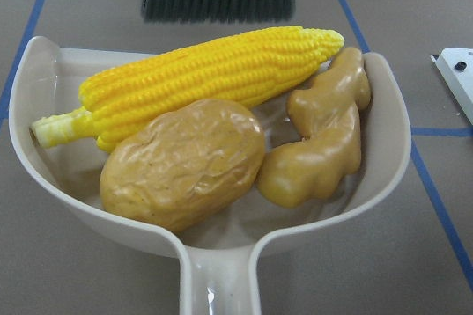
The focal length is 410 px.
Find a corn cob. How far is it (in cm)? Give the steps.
Position in the image: (248, 68)
Opposite edges: (34, 133), (342, 38)
Size in the image = √((342 - 34)² + (133 - 38)²) = 322 px
True size ≈ 19.5 cm
Distance = focal length · true size / size in the image = 410 · 19.5 / 322 = 24.8 cm
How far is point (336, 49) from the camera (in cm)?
25.7
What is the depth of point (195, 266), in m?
0.160
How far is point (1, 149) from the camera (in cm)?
38.0
